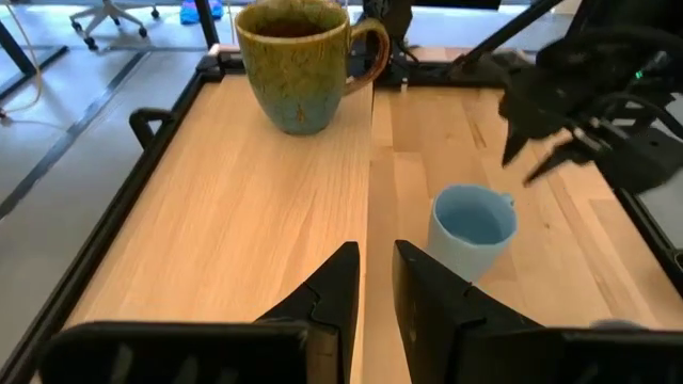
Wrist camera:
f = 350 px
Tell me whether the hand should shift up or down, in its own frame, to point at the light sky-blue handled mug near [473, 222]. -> Down
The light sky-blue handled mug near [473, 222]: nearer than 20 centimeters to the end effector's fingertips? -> Nope
